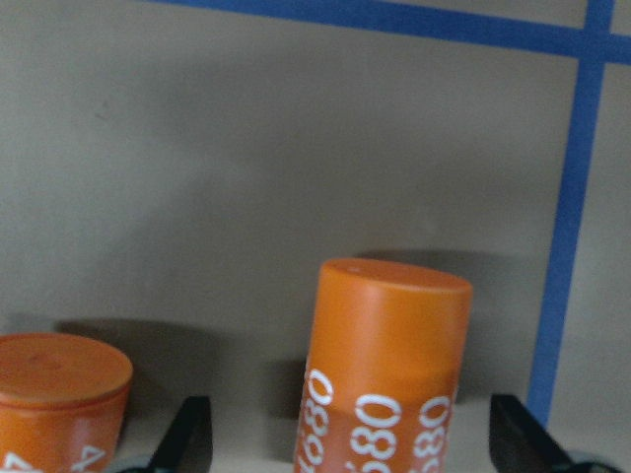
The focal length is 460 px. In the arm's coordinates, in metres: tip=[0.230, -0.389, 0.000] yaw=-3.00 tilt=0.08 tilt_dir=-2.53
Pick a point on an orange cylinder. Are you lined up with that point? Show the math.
Orange cylinder: pixel (390, 320)
Spot straight below the gripper: (353, 402)
Gap right in the image ≈ 0.005 m
Gap up in the image ≈ 0.040 m
Image right, in the arm's axes = (cos(yaw), sin(yaw)) = (cos(-3.00), sin(-3.00)) = (-0.990, -0.141)
Image up, in the arm's axes = (-sin(yaw), cos(yaw)) = (0.141, -0.990)
Move = gap right * image right + gap up * image up = 0.005 * (-0.990, -0.141) + 0.040 * (0.141, -0.990) = (0.001, -0.040) m
New position = tip + move = (0.230, -0.389) + (0.001, -0.040) = (0.231, -0.429) m
Distance to move = sqrt(0.001^2 + (-0.040)^2) = 0.040 m
Lined up (within 0.02 m)? 0.040 >= 0.02, so no
